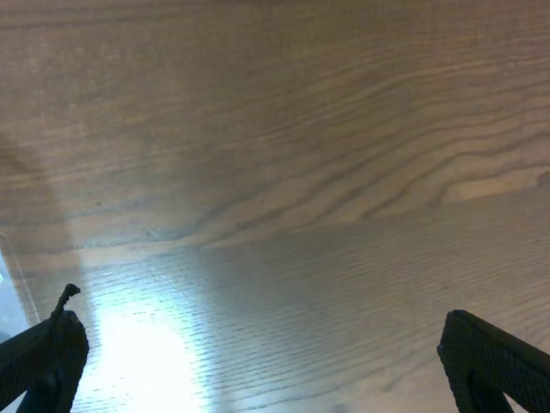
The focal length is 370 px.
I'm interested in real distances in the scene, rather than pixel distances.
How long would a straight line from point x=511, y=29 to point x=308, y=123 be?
20.3 centimeters.
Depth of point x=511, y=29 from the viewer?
33.7 centimeters.
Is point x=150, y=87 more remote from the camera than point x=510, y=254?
No.
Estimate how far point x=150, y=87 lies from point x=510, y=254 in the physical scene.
37.0 centimeters.
